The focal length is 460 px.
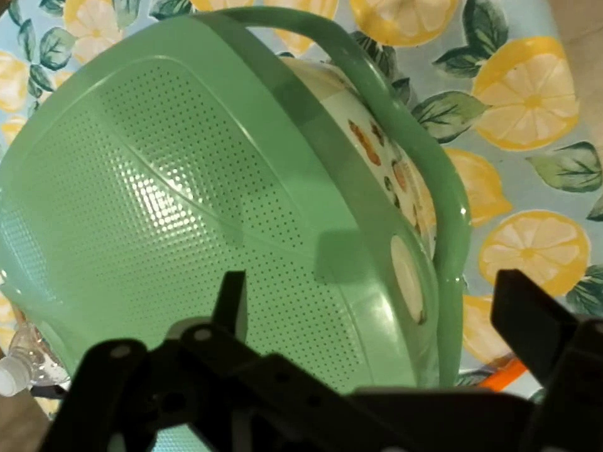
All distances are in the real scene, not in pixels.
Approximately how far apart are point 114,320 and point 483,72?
29.1cm

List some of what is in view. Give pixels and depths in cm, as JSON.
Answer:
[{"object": "lid", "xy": [164, 220], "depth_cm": 20.1}]

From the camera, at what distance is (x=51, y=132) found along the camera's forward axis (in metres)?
0.209

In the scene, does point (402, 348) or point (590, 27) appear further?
point (590, 27)

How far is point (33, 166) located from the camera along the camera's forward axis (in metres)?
0.217

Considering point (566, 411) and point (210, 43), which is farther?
point (210, 43)

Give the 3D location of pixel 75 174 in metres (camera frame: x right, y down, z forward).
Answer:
(-0.105, -0.024, 0.210)

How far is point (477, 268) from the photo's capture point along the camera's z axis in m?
0.391

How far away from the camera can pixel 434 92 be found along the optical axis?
34.9 cm

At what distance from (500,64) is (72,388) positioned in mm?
330

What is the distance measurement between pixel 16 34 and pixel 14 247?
0.368 m

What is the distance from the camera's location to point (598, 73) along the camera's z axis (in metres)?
1.075

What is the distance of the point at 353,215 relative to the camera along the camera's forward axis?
18.5cm

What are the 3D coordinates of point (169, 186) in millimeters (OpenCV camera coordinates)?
(-57, -17, 196)

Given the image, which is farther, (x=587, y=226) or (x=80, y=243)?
(x=587, y=226)

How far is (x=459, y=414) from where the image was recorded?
90 millimetres

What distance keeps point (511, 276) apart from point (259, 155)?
0.101 meters

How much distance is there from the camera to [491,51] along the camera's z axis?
32.4cm
